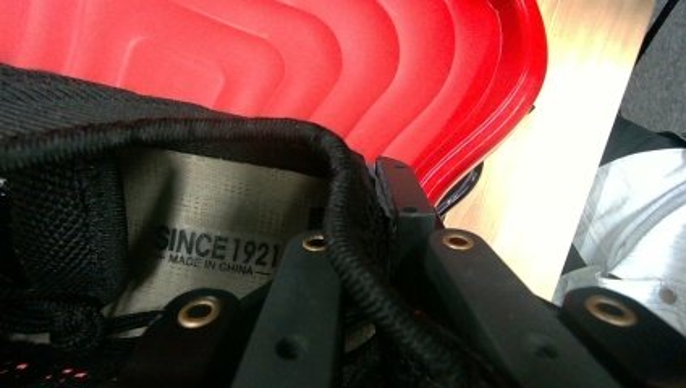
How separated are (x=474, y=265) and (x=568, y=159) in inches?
17.72

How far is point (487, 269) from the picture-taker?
7.0 centimetres

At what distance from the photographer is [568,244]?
0.423 metres

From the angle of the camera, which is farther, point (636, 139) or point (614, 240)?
point (636, 139)

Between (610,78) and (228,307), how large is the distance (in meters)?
0.544

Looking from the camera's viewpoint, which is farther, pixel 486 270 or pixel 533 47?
pixel 533 47

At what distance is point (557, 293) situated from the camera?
0.463 metres

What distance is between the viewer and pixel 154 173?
116mm

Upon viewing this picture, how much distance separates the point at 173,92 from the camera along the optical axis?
142 millimetres

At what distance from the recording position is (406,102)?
16.7 cm

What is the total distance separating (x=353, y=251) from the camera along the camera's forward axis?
0.236 feet

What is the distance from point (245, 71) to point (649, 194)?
1.749ft

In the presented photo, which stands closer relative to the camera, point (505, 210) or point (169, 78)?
point (169, 78)

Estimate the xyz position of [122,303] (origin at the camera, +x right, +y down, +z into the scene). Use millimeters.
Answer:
(-75, 38, 119)

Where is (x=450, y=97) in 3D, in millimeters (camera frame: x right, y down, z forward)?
(54, -47, 171)

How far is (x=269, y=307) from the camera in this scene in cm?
6.2
